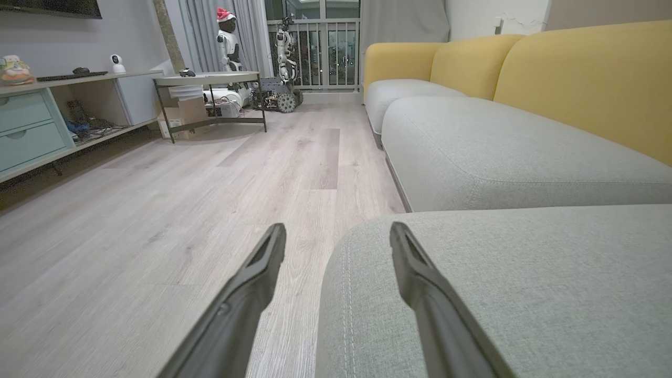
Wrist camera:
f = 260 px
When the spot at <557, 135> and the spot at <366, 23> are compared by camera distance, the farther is the spot at <366, 23>.
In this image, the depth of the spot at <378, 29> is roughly 10.4 feet.
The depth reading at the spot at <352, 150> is 5.8 feet.
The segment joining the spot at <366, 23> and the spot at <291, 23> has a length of 2.9 feet.
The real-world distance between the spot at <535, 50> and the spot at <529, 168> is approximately 3.1 feet.
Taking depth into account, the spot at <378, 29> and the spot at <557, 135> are 9.9 feet apart.
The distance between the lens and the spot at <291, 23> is 10.0 feet.
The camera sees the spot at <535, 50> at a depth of 3.8 feet.
